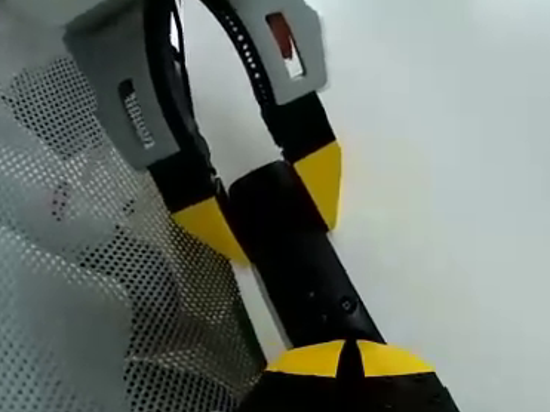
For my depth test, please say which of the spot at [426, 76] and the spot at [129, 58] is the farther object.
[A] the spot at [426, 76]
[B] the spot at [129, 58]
A
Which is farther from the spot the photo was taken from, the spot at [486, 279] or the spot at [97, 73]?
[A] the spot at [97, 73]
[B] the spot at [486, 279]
B
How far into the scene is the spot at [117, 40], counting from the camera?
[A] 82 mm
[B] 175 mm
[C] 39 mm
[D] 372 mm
A
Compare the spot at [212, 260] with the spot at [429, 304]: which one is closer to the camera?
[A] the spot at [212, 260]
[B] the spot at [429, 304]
B
